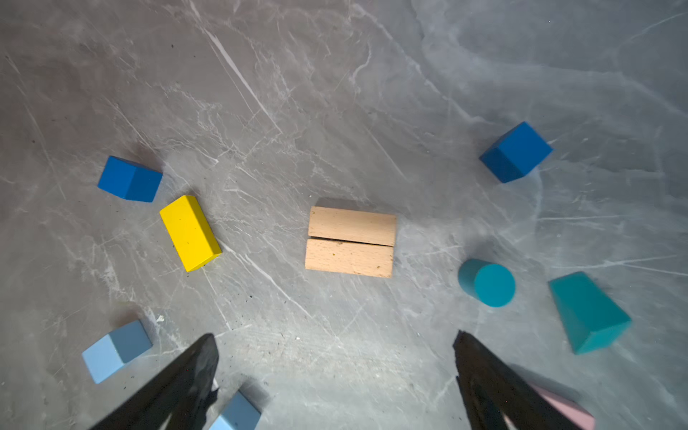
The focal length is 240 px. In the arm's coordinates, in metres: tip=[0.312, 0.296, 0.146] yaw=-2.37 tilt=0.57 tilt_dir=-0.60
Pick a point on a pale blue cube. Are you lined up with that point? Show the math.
Pale blue cube: pixel (240, 417)
Spot straight below the gripper: (351, 281)
Gap right in the picture ~ -0.093 m
Gap up in the picture ~ -0.103 m
Picture right, in the arm's axes = (cos(yaw), sin(yaw)) = (cos(-2.37), sin(-2.37)) = (-0.717, -0.697)
Picture up, in the arm's axes = (-sin(yaw), cos(yaw)) = (0.697, -0.717)
Move = gap right * picture right + gap up * picture up = -0.093 * (-0.717, -0.697) + (-0.103) * (0.697, -0.717) = (-0.005, 0.139) m
Goal = tip + move = (0.312, 0.296) + (-0.005, 0.139) = (0.307, 0.435) m
Distance to move = sqrt((-0.005)**2 + 0.139**2) = 0.139 m
Lined up (within 0.02 m)? 0.139 >= 0.02, so no
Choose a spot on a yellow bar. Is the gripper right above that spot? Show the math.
Yellow bar: pixel (182, 215)
Spot straight below the gripper: (351, 281)
Gap right in the picture ~ -0.153 m
Gap up in the picture ~ 0.057 m
Picture right, in the arm's axes = (cos(yaw), sin(yaw)) = (cos(-2.37), sin(-2.37)) = (-0.717, -0.697)
Picture up, in the arm's axes = (-sin(yaw), cos(yaw)) = (0.697, -0.717)
Move = gap right * picture right + gap up * picture up = -0.153 * (-0.717, -0.697) + 0.057 * (0.697, -0.717) = (0.149, 0.066) m
Goal = tip + move = (0.312, 0.296) + (0.149, 0.066) = (0.461, 0.362) m
Distance to move = sqrt(0.149**2 + 0.066**2) = 0.163 m
Lined up (within 0.02 m)? 0.163 >= 0.02, so no
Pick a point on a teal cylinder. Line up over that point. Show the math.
Teal cylinder: pixel (486, 280)
Spot straight below the gripper: (351, 281)
Gap right in the picture ~ 0.102 m
Gap up in the picture ~ 0.008 m
Picture right, in the arm's axes = (cos(yaw), sin(yaw)) = (cos(-2.37), sin(-2.37)) = (-0.717, -0.697)
Picture up, in the arm's axes = (-sin(yaw), cos(yaw)) = (0.697, -0.717)
Move = gap right * picture right + gap up * picture up = 0.102 * (-0.717, -0.697) + 0.008 * (0.697, -0.717) = (-0.068, -0.077) m
Goal = tip + move = (0.312, 0.296) + (-0.068, -0.077) = (0.244, 0.219) m
Distance to move = sqrt((-0.068)**2 + (-0.077)**2) = 0.103 m
Lined up before moving (within 0.02 m)? 0.103 >= 0.02, so no
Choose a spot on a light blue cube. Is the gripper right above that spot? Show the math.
Light blue cube: pixel (125, 342)
Spot straight below the gripper: (351, 281)
Gap right in the picture ~ -0.198 m
Gap up in the picture ~ -0.049 m
Picture right, in the arm's axes = (cos(yaw), sin(yaw)) = (cos(-2.37), sin(-2.37)) = (-0.717, -0.697)
Picture up, in the arm's axes = (-sin(yaw), cos(yaw)) = (0.697, -0.717)
Move = gap right * picture right + gap up * picture up = -0.198 * (-0.717, -0.697) + (-0.049) * (0.697, -0.717) = (0.108, 0.173) m
Goal = tip + move = (0.312, 0.296) + (0.108, 0.173) = (0.420, 0.469) m
Distance to move = sqrt(0.108**2 + 0.173**2) = 0.204 m
Lined up (within 0.02 m)? 0.204 >= 0.02, so no
